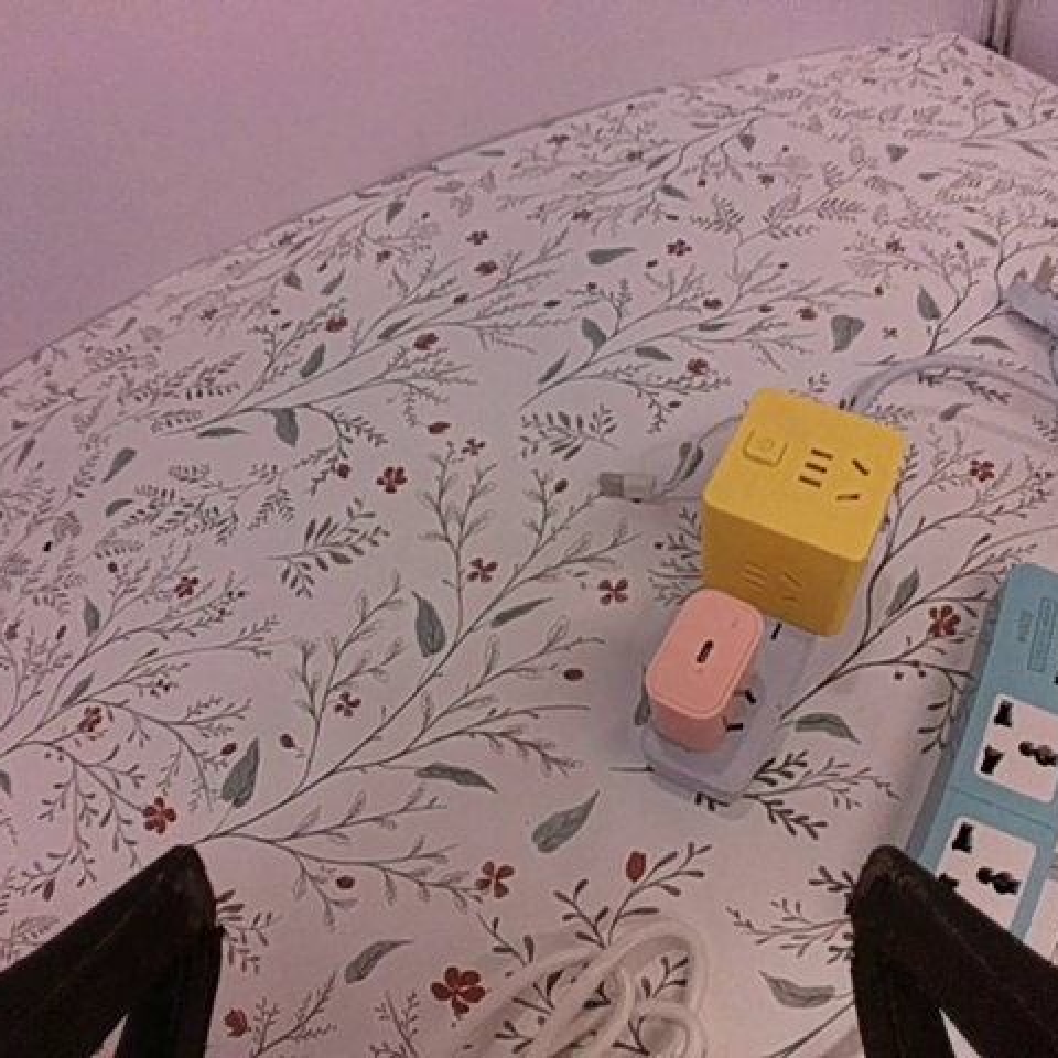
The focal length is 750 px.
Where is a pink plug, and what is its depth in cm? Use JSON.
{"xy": [702, 666], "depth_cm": 22.9}
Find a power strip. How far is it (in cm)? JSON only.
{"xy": [986, 836], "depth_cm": 21.1}
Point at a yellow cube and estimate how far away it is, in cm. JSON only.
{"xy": [799, 490], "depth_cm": 23.9}
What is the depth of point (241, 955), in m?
0.263
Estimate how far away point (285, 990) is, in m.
0.252
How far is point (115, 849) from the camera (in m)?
0.298
